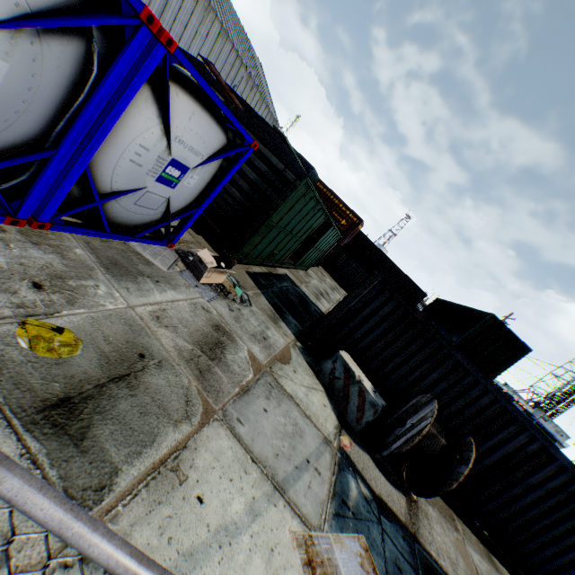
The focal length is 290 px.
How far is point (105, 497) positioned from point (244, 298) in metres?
5.66

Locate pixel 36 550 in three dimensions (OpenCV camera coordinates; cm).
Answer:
(-160, 168, 183)

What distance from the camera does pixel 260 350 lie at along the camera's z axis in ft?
20.3

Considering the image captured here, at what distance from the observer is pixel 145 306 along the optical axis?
4438 mm

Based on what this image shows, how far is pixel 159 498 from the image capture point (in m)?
2.58

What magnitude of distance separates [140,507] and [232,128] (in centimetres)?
626

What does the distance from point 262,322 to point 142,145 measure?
4663mm

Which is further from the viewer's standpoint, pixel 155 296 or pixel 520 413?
pixel 520 413

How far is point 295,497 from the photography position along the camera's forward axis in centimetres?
380

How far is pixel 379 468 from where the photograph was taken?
20.4 feet

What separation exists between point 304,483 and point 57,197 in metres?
5.20

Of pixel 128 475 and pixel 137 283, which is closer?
pixel 128 475

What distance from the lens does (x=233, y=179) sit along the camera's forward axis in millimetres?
8703

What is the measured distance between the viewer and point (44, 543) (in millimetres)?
1881

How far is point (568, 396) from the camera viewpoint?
54.6 meters

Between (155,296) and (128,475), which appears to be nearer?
(128,475)

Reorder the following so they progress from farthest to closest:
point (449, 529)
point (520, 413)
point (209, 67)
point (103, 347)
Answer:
point (209, 67)
point (520, 413)
point (449, 529)
point (103, 347)

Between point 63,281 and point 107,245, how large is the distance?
145 centimetres

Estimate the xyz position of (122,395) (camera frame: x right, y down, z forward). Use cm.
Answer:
(-175, 115, 305)

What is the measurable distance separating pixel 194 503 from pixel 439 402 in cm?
691

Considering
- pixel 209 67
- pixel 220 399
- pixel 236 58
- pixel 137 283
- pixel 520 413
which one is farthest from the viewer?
pixel 236 58

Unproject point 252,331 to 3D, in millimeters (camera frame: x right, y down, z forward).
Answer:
(-795, 1022, 6605)

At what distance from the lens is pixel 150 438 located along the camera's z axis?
115 inches
